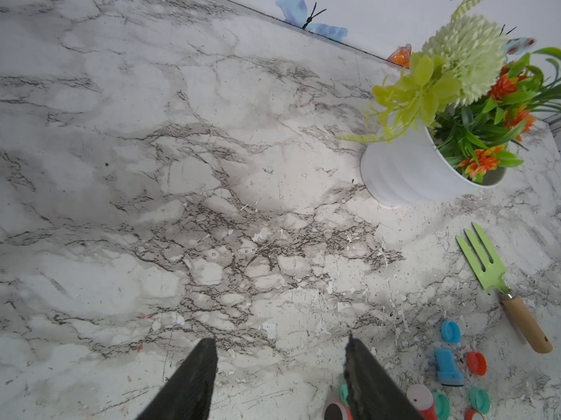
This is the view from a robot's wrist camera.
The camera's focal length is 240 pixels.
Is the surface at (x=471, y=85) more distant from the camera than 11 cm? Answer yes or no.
yes
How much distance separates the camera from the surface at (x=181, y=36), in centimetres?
29.2 cm
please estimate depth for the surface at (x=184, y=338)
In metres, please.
0.209 m
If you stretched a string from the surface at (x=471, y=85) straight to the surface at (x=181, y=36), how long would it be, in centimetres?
31.0 cm
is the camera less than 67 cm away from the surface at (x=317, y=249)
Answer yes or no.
yes
